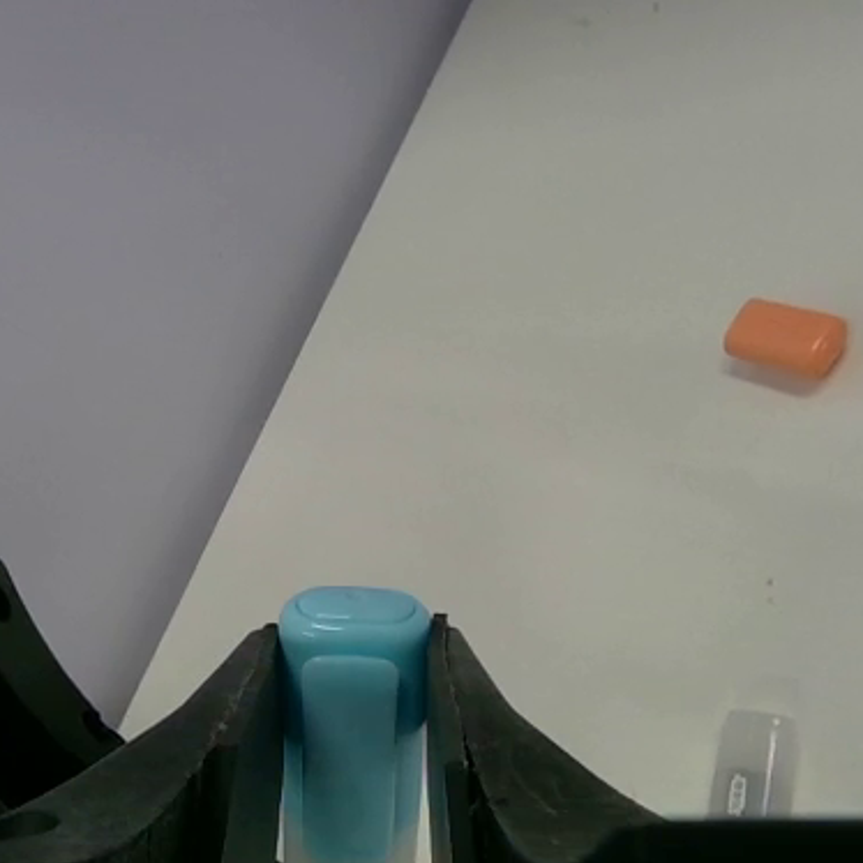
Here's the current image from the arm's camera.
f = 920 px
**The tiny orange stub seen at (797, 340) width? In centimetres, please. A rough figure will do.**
2

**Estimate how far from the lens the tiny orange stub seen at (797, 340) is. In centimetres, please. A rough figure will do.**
31

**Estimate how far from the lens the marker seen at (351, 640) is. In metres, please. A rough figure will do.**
0.14

